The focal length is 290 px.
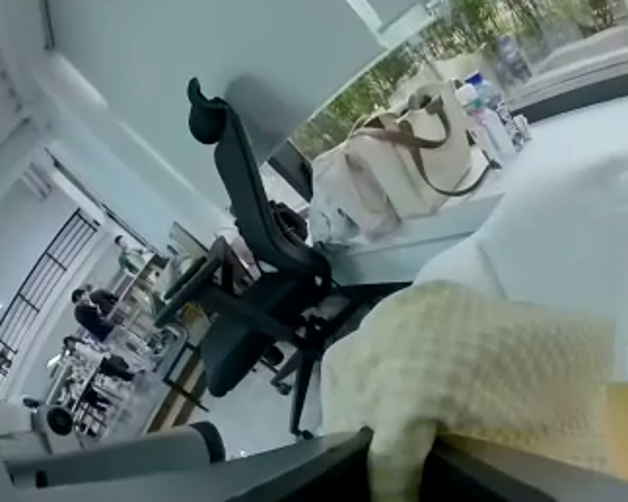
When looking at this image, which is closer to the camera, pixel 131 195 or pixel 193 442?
pixel 193 442

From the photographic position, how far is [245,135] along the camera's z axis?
915 millimetres

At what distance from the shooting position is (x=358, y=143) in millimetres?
711

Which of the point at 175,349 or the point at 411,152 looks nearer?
the point at 411,152

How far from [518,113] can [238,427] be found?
78.15 inches

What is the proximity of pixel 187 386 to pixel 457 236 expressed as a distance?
2.64m

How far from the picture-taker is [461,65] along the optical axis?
0.83m

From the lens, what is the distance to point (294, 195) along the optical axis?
1583 millimetres

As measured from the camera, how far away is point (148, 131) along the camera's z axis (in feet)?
5.81

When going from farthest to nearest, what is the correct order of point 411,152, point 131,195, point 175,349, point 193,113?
point 131,195, point 175,349, point 193,113, point 411,152

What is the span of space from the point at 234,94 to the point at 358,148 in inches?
26.49

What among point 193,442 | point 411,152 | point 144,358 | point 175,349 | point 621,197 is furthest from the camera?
point 144,358

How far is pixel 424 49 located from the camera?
3.008ft

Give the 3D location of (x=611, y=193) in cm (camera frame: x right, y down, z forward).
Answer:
(41.7, -10.1, 28.5)

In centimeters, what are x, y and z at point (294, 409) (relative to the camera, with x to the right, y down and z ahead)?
(-9.8, 60.4, 105.2)

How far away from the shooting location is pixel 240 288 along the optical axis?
155.3cm

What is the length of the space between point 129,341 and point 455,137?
487.1 cm

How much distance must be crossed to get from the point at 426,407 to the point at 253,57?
3.647 ft

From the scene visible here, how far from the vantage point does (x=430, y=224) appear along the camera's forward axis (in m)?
0.74

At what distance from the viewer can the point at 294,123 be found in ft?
3.45

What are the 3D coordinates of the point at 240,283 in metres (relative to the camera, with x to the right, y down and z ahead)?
(-0.393, 0.164, 1.574)

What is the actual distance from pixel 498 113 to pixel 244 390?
198.9cm

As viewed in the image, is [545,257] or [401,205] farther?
[401,205]
